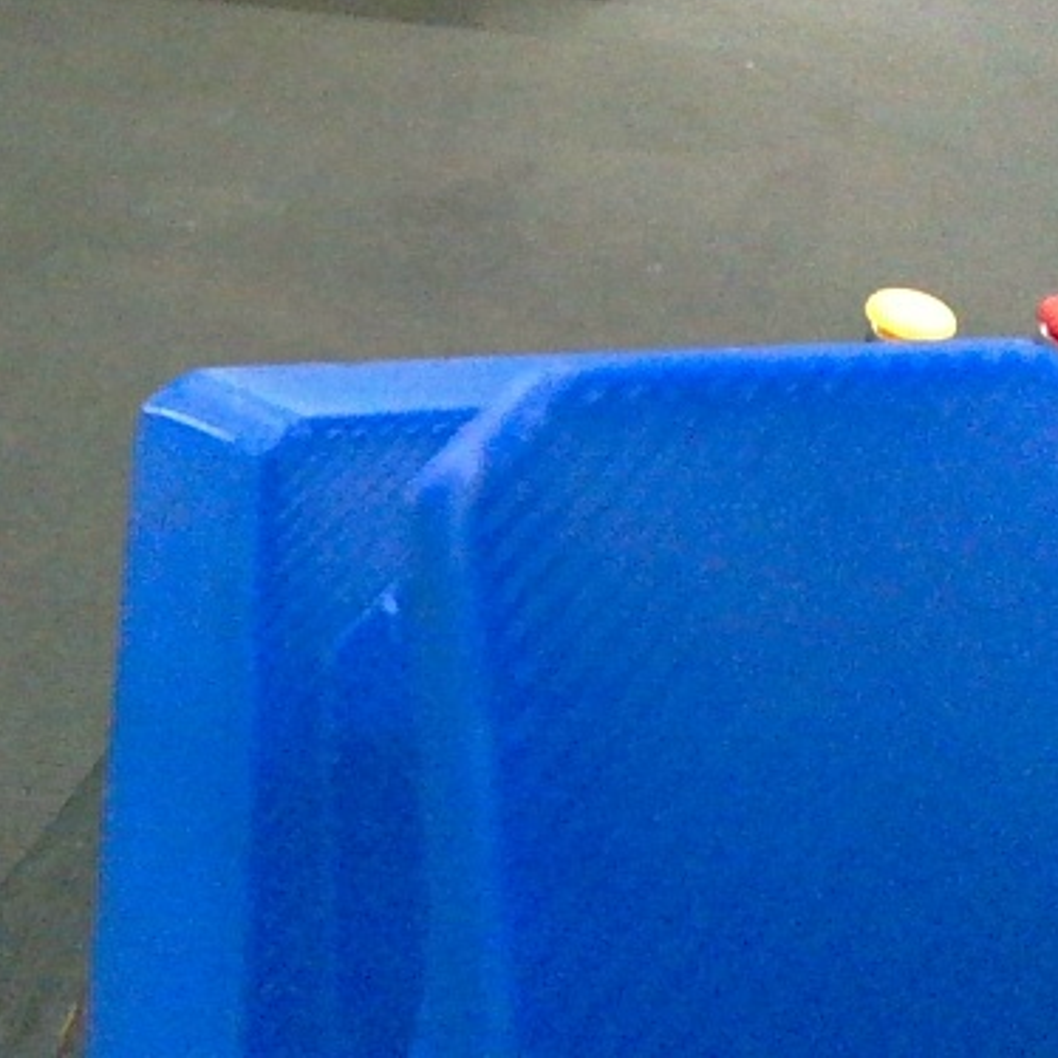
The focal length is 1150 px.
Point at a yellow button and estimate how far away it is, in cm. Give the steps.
Pixel: (900, 315)
Endpoints: (867, 315), (954, 315)
Span in pixels = 954 - 867 = 87 px
True span ≈ 4.1 cm
Distance from the camera = focal length × true span / span in pixels = 1150 × 4.1 / 87 = 54.2 cm
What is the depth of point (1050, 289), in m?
0.73
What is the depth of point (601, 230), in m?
0.74
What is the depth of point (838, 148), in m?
0.90
